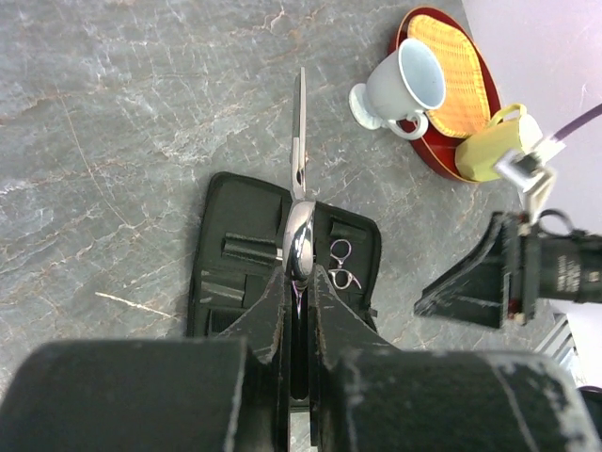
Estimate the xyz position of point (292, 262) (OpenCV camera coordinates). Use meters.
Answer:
(-0.005, 0.011, 0.120)

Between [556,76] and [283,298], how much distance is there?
2.607ft

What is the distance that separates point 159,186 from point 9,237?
11.2cm

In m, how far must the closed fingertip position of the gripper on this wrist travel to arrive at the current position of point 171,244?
0.207

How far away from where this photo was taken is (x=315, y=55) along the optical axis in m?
0.464

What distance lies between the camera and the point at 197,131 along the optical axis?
0.352m

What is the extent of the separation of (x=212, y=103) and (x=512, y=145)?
1.355 ft

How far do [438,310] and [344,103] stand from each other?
0.285 metres

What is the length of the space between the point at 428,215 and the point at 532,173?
0.230 m

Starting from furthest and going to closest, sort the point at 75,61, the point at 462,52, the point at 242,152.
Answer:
the point at 462,52, the point at 242,152, the point at 75,61

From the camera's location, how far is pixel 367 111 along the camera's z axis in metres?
0.489

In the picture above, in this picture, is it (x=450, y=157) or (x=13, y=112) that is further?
(x=450, y=157)

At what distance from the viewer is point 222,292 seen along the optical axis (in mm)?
340

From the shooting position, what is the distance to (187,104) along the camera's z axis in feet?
1.153

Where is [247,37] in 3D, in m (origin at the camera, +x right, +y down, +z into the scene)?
(-0.065, -0.210, 0.406)

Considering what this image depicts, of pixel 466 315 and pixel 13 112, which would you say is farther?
pixel 466 315

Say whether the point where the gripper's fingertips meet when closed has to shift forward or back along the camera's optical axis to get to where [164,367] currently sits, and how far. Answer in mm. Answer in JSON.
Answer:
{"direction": "back", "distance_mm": 116}

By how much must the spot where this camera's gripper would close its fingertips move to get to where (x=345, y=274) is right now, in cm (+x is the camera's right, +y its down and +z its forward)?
(4.6, 3.5, 27.1)

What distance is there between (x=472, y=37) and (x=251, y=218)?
2.246ft

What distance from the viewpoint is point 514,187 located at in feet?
2.411

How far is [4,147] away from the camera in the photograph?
26.2 centimetres

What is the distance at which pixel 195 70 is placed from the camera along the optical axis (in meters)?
0.361

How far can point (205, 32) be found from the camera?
0.375 metres

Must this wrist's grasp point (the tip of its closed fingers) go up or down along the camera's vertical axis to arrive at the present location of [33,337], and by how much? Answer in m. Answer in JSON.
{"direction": "down", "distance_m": 0.058}

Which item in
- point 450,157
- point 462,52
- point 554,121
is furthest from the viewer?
point 554,121

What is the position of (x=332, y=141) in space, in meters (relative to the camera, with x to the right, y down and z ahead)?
(0.032, -0.106, 0.456)
